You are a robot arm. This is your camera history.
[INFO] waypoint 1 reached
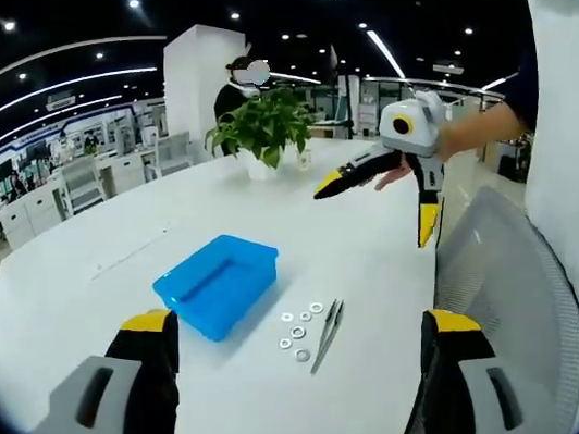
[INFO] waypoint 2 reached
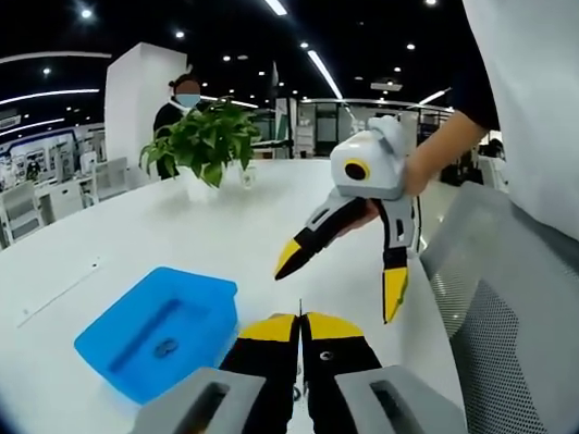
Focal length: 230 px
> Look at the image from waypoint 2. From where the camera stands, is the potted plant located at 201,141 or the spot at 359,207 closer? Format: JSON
{"answer": "spot at 359,207"}
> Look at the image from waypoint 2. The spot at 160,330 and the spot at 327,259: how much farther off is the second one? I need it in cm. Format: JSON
{"answer_cm": 16.2}
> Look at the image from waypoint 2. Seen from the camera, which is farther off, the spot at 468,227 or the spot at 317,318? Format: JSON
{"answer": "spot at 468,227"}
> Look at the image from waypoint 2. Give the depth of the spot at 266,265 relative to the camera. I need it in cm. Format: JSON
{"answer_cm": 36.7}
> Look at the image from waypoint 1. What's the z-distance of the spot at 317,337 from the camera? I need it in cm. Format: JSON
{"answer_cm": 25.6}
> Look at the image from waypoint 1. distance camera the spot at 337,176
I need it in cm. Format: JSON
{"answer_cm": 30.1}
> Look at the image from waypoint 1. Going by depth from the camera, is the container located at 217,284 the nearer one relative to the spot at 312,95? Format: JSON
{"answer": true}
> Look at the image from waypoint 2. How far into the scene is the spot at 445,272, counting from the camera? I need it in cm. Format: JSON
{"answer_cm": 29.9}
